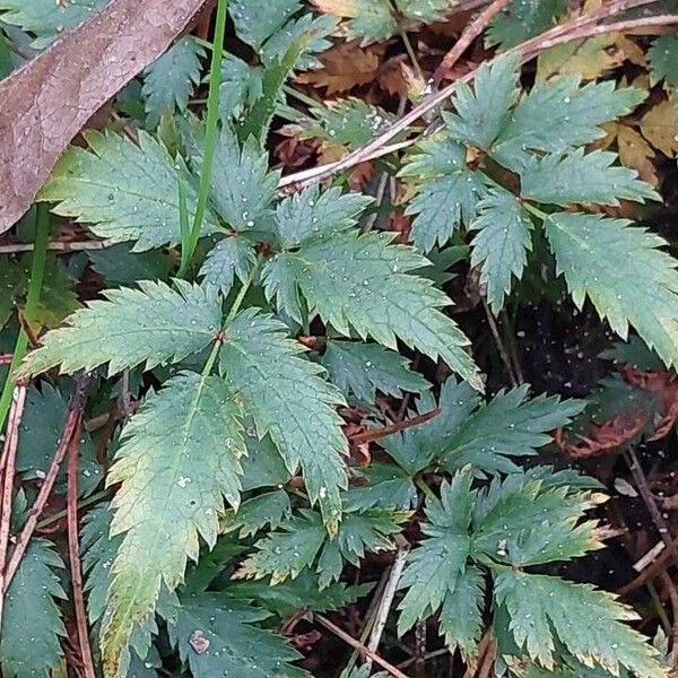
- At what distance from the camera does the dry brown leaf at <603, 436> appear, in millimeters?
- 352mm
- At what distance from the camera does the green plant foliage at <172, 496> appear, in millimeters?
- 278mm
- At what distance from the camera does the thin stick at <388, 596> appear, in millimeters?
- 333mm
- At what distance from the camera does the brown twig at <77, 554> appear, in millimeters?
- 320mm
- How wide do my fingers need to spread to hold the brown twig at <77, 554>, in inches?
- 0.1in
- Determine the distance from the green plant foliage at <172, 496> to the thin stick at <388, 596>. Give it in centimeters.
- 7.6cm
